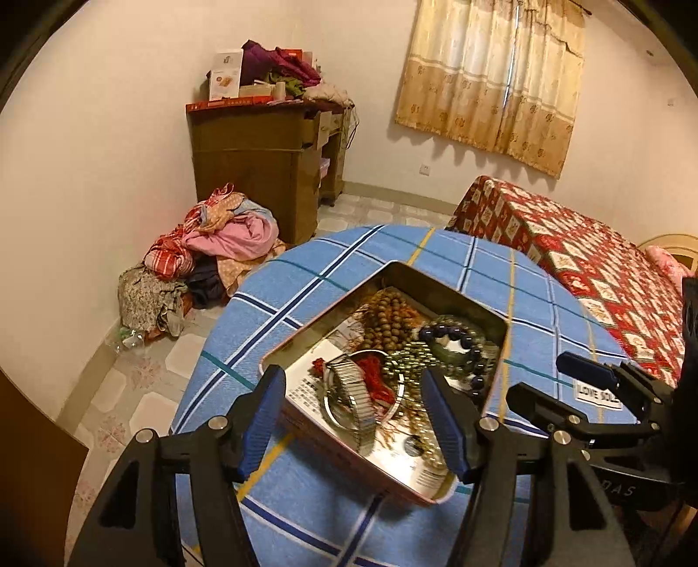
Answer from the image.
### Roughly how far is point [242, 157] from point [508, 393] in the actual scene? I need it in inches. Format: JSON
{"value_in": 49.3}

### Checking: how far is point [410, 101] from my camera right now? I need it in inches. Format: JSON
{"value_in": 61.4}

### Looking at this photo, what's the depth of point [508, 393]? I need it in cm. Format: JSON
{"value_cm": 13.3}

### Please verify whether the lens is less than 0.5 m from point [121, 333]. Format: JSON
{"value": false}

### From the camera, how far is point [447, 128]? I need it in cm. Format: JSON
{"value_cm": 162.5}

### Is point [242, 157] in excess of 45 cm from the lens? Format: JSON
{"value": true}

